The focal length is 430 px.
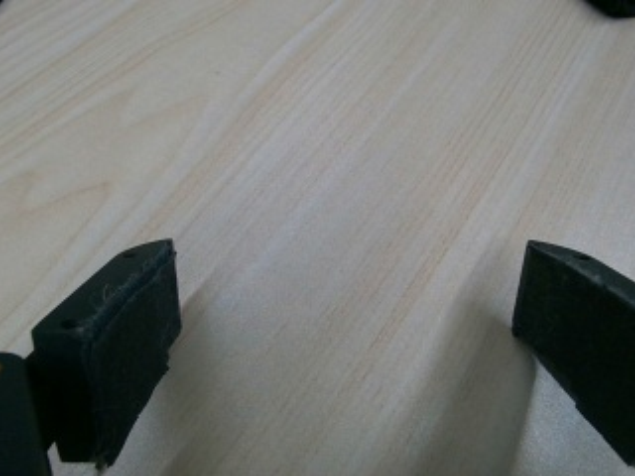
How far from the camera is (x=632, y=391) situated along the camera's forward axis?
0.215 feet

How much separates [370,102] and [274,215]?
0.167ft

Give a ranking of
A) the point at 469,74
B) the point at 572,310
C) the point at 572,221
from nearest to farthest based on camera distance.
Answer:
the point at 572,310 → the point at 572,221 → the point at 469,74

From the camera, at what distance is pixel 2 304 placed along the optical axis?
0.344 feet

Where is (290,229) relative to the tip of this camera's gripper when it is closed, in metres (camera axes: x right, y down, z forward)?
(-0.015, -0.010, 0.003)

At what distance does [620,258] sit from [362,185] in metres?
0.070

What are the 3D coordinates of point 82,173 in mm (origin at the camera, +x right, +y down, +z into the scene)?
(-68, -19, 123)

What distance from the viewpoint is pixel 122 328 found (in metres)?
0.065

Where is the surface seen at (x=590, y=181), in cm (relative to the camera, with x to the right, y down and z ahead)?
(7.9, -1.6, 12.5)

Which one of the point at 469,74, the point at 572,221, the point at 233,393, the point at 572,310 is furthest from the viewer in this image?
the point at 469,74

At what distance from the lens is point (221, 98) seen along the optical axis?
13.8 cm

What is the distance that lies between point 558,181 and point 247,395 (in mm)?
104

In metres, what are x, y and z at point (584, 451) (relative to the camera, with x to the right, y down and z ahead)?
(0.057, 0.046, 0.093)

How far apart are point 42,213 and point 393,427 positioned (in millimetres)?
107

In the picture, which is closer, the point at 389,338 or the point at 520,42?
the point at 389,338

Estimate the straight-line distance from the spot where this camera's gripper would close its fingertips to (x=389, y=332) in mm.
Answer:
21

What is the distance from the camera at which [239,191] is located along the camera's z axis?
0.122 meters

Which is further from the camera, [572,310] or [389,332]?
[389,332]

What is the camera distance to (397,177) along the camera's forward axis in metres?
0.125

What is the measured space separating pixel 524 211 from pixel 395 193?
0.036m

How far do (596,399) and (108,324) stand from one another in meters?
0.079

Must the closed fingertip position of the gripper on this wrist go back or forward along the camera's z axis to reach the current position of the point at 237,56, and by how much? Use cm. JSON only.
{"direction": "forward", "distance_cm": 3.3}

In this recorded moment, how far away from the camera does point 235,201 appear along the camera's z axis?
0.120 meters

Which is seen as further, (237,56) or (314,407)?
(237,56)

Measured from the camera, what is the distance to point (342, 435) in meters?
0.093

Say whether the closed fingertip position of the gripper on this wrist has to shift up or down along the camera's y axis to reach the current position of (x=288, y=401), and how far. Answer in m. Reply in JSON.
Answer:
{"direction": "down", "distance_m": 0.029}

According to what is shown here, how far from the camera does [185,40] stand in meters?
0.150
